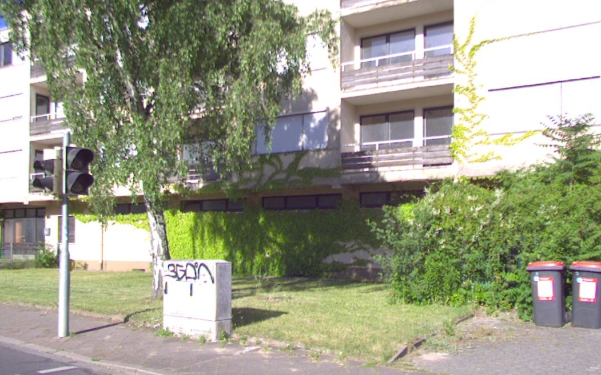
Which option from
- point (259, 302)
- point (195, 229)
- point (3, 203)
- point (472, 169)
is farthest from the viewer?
point (3, 203)

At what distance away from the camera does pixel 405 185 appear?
1981 centimetres

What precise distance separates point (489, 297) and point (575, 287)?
6.22 ft

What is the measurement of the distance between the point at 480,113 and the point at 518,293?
8210mm

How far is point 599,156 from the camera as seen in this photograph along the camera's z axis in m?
10.8

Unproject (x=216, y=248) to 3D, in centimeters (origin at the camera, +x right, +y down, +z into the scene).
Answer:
(-347, 246, 2334)

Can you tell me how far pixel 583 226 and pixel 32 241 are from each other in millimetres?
29655

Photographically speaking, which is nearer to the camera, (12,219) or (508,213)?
(508,213)

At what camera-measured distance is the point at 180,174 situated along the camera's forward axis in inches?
409

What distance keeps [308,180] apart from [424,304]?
31.3 feet

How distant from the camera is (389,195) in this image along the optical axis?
20244 millimetres

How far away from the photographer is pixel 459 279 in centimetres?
1130

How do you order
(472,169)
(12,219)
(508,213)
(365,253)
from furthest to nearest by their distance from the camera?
(12,219), (365,253), (472,169), (508,213)

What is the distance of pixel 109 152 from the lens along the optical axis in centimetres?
1279

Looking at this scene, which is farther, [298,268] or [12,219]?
[12,219]

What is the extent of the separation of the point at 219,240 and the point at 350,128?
7.11 metres

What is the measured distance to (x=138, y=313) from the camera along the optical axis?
10.7 metres

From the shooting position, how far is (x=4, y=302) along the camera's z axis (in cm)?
1315

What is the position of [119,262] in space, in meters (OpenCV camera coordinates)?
(-8.44, 3.39, 26.07)

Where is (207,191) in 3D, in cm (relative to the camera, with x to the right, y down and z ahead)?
(-363, 16, 2224)

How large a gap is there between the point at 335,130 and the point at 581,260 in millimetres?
11034

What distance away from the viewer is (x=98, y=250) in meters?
26.9

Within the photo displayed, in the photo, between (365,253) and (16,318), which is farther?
(365,253)
